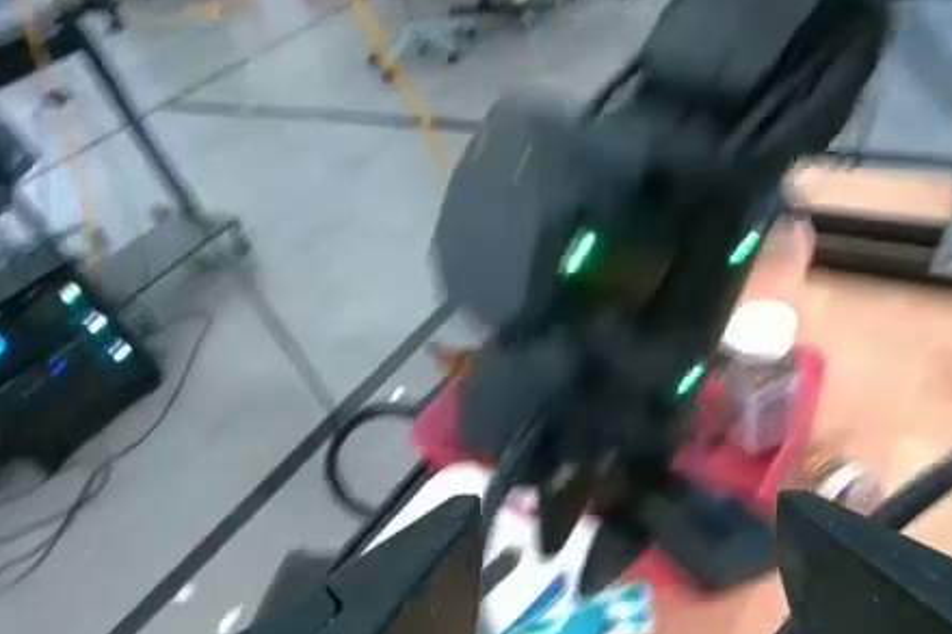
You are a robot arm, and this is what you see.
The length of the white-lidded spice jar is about 10.5 cm.
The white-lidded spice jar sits 44.8 cm from the camera.
